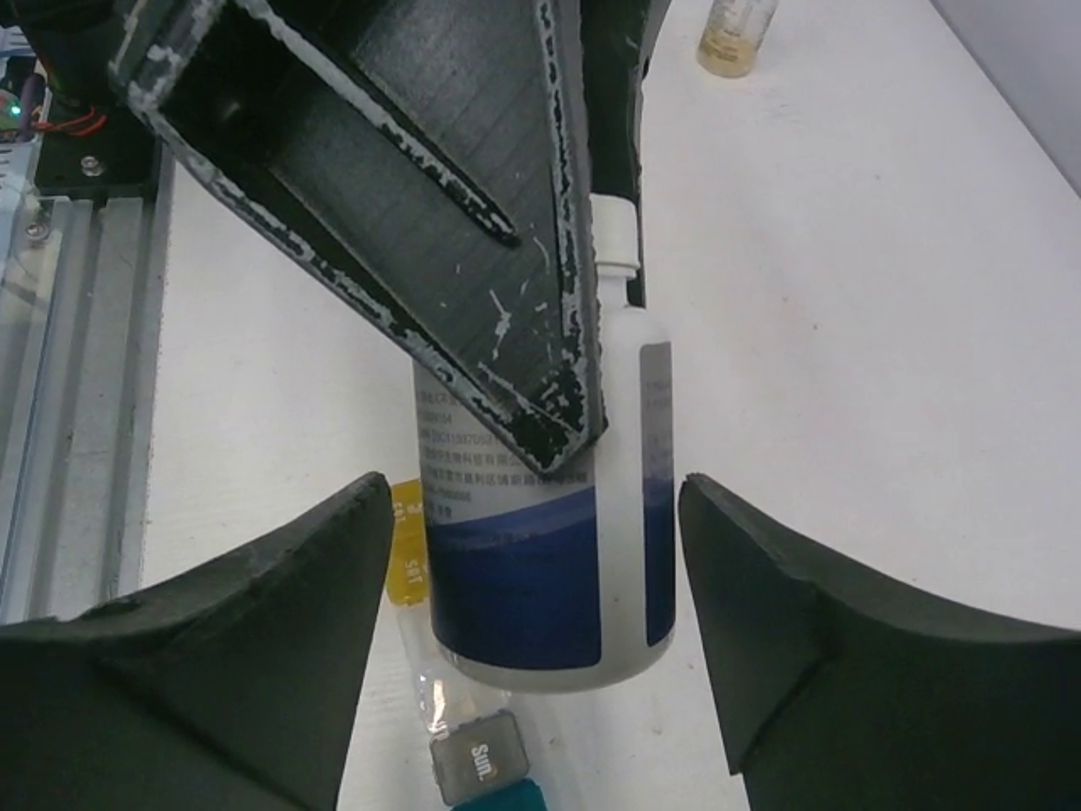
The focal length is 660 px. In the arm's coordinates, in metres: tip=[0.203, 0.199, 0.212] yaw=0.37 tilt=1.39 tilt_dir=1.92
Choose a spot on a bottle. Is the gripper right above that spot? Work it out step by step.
Bottle: at (553, 573)
Where the gripper would land: (536, 488)
Gap right in the image ≈ 0.000 m
Gap up in the image ≈ -0.028 m
Image right, in the arm's axes = (cos(yaw), sin(yaw)) = (cos(0.37), sin(0.37)) = (0.932, 0.362)
Image up, in the arm's axes = (-sin(yaw), cos(yaw)) = (-0.362, 0.932)
Move = gap right * image right + gap up * image up = 0.000 * (0.932, 0.362) + (-0.028) * (-0.362, 0.932) = (0.010, -0.026) m
New position = tip + move = (0.203, 0.199) + (0.010, -0.026) = (0.213, 0.173) m
Distance to move = sqrt(0.010^2 + (-0.026)^2) = 0.028 m
Lined up (within 0.02 m)? 0.028 >= 0.02, so no
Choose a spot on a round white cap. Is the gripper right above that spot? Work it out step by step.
Round white cap: at (613, 212)
Where the gripper would land: (536, 488)
Gap right in the image ≈ 0.008 m
Gap up in the image ≈ 0.031 m
Image right, in the arm's axes = (cos(yaw), sin(yaw)) = (cos(0.37), sin(0.37)) = (0.932, 0.362)
Image up, in the arm's axes = (-sin(yaw), cos(yaw)) = (-0.362, 0.932)
Move = gap right * image right + gap up * image up = 0.008 * (0.932, 0.362) + 0.031 * (-0.362, 0.932) = (-0.004, 0.032) m
New position = tip + move = (0.203, 0.199) + (-0.004, 0.032) = (0.199, 0.231) m
Distance to move = sqrt((-0.004)^2 + 0.032^2) = 0.032 m
Lined up (within 0.02 m)? 0.032 >= 0.02, so no
